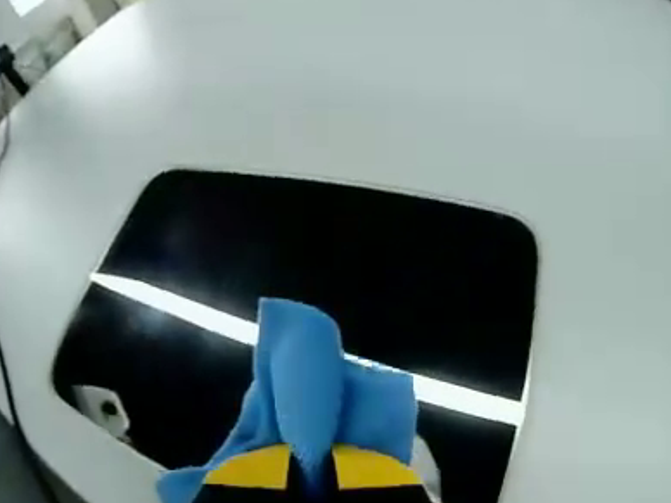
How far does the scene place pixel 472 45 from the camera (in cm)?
26.5

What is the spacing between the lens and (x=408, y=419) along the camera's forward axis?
0.352 feet

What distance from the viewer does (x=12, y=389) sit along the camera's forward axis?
6.01 inches

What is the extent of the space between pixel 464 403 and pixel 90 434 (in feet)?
0.570

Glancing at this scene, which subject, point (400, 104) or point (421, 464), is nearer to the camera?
point (421, 464)

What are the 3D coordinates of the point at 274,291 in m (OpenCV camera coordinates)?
(-0.027, 0.018, 0.160)

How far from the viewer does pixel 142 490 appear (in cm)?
12.0

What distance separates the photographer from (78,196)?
232 millimetres

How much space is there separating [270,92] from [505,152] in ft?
0.559

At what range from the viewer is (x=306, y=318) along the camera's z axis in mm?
122

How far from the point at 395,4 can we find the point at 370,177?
27.7 cm

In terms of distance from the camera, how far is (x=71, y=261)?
19.6 centimetres

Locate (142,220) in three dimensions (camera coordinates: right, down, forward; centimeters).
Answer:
(-11.5, -2.1, 19.9)

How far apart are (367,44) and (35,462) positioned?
38.7 centimetres

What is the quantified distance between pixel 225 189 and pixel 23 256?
7.35 inches

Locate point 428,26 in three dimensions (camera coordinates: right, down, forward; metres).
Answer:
(0.092, -0.213, 0.292)

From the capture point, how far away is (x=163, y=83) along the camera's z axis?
30.3 cm

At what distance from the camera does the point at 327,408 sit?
104 mm

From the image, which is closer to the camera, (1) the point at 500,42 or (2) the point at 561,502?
(2) the point at 561,502

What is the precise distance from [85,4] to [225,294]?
15.351 ft

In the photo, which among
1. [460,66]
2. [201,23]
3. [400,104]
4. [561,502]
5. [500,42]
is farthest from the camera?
[201,23]

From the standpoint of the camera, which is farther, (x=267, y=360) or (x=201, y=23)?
(x=201, y=23)

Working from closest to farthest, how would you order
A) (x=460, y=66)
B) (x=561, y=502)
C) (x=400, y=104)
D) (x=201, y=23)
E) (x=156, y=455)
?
(x=561, y=502) → (x=156, y=455) → (x=400, y=104) → (x=460, y=66) → (x=201, y=23)
